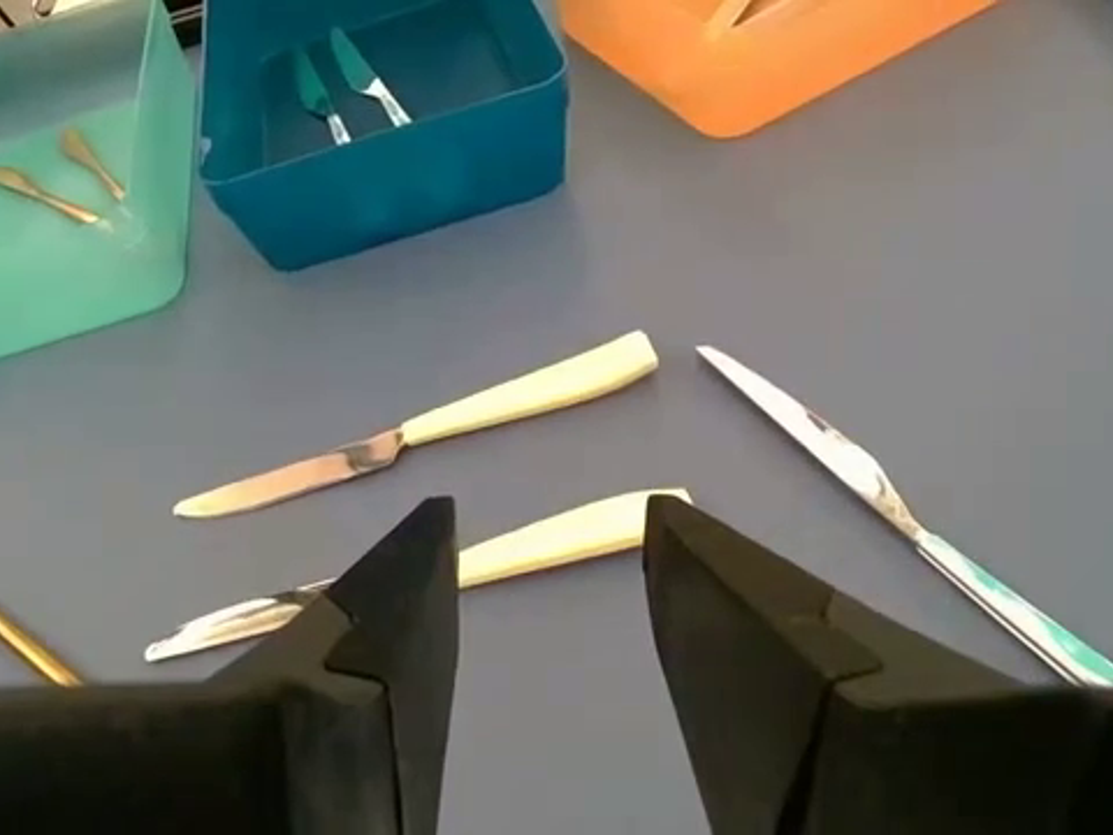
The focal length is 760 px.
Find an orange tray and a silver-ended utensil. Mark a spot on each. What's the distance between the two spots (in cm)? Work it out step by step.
Orange tray: at (733, 59), depth ≈ 36.4 cm
Silver-ended utensil: at (604, 369), depth ≈ 31.5 cm
Offset in the image plane ≈ 17.0 cm
Depth offset = 36.4 - 31.5 = 4.9 cm
Straight-line distance = sqrt(offset in the image plane^2 + depth offset^2) = sqrt(17.0^2 + 4.9^2) = 17.7 cm
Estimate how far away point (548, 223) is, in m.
0.387
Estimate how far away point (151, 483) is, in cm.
34.4
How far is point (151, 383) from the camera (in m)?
0.382
